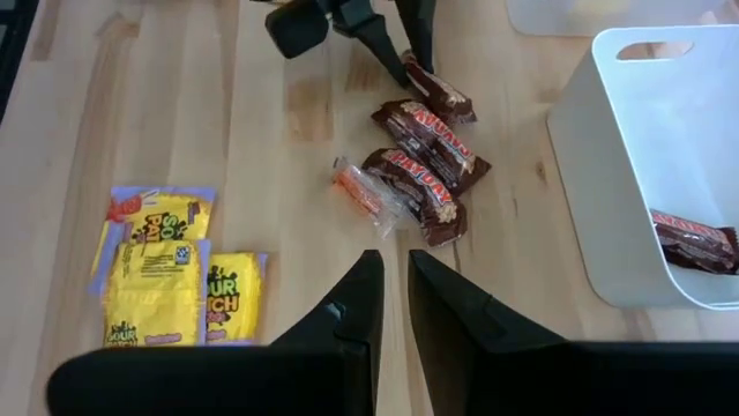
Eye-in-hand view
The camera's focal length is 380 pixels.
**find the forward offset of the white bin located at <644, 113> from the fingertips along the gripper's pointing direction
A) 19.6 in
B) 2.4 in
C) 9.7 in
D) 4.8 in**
C

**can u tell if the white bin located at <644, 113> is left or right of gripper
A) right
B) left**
A

